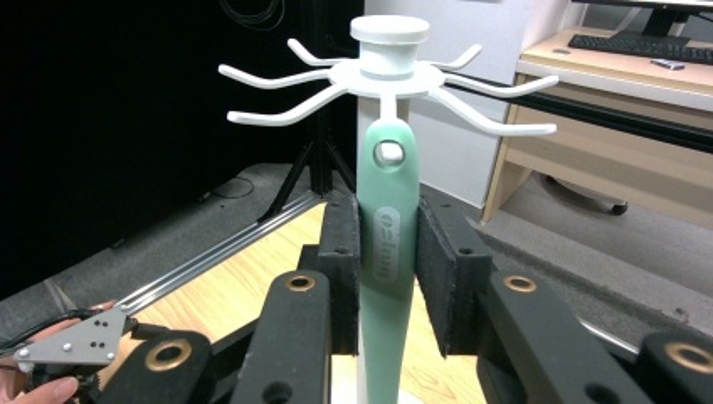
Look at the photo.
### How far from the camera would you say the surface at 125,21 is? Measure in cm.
about 112.2 centimeters

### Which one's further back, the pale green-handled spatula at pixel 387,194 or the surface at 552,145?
the surface at 552,145

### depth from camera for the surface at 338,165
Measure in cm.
about 165.9 centimeters

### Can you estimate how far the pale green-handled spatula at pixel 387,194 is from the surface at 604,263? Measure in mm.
about 1730 millimeters

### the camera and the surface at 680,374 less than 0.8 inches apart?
no

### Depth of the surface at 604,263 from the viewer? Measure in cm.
about 148.0 centimeters

